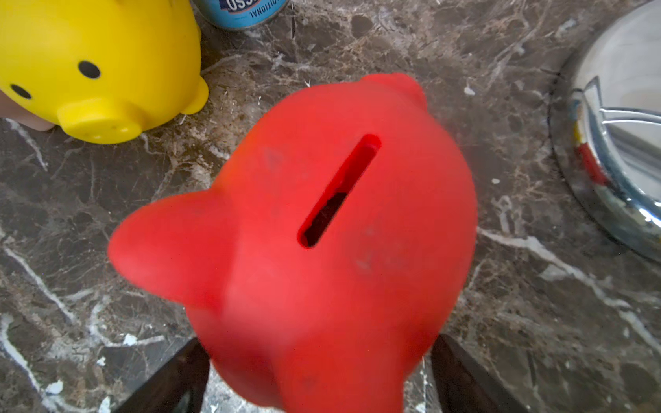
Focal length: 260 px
Query: hey which is further back, point (x=410, y=294) or point (x=180, y=39)
Format: JSON
Result: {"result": "point (x=180, y=39)"}
Query: Determine whether point (x=25, y=21) or point (x=130, y=285) is closer to the camera. Format: JSON
Result: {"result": "point (x=25, y=21)"}
Query: What's the camera depth reading for point (x=632, y=31)? Give it in cm. Format: JSON
Result: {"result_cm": 15.1}
Query: Which is more close to camera, point (x=22, y=54) or point (x=609, y=260)? Format: JSON
Result: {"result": "point (x=22, y=54)"}
Query: Say how far point (x=130, y=285) is from point (x=410, y=294). Give it in cm. Format: JSON
Result: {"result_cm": 18.9}
Query: What's the length of the vector from point (x=22, y=54) to point (x=609, y=260)? Give it in cm. Format: JSON
Result: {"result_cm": 29.9}
Query: Distance from point (x=25, y=21) to point (x=632, y=31)? Give it in cm. Format: JSON
Result: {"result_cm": 29.3}
